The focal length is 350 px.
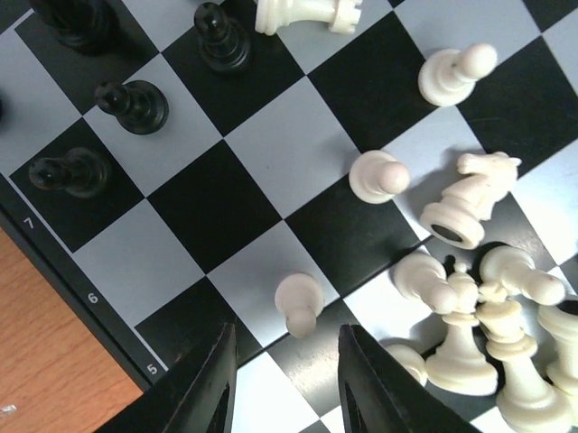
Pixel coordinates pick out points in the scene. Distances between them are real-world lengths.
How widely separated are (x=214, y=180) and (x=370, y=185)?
48 mm

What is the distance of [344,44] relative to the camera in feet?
0.34

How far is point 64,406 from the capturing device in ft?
0.47

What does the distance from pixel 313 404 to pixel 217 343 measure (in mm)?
63

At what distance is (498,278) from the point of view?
0.11m

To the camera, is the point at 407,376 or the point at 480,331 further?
the point at 480,331

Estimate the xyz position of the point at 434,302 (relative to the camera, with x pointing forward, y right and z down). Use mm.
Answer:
(92, 39, 22)

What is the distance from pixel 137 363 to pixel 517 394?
4.84 inches

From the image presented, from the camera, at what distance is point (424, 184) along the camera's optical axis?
11.0 cm

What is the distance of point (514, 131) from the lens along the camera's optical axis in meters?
0.11

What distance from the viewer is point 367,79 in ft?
0.35

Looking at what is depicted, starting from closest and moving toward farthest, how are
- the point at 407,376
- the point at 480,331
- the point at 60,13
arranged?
the point at 407,376, the point at 60,13, the point at 480,331

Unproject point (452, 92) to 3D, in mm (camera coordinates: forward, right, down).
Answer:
(100, 48, -36)

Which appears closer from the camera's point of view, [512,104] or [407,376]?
[407,376]

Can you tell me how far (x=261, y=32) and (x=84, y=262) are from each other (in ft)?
0.30

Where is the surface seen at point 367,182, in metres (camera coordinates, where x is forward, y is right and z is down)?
(0.102, 0.023, -0.010)

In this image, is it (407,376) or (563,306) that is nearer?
(407,376)

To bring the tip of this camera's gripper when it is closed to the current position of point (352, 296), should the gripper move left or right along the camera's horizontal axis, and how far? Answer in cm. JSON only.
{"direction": "right", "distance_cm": 2.1}

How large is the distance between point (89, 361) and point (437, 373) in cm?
12.8

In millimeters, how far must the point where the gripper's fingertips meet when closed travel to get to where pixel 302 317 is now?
9

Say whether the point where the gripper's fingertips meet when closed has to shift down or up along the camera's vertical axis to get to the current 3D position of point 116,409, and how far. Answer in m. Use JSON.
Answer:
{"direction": "down", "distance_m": 0.043}

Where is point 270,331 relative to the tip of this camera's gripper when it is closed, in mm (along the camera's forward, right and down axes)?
(23, -6, 4)

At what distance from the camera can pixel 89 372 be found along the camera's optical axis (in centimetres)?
13.9

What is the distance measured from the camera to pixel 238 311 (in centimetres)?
11.8

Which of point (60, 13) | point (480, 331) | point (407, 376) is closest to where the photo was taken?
point (407, 376)

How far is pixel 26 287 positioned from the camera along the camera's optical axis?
134 mm

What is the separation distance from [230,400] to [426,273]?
0.214 feet
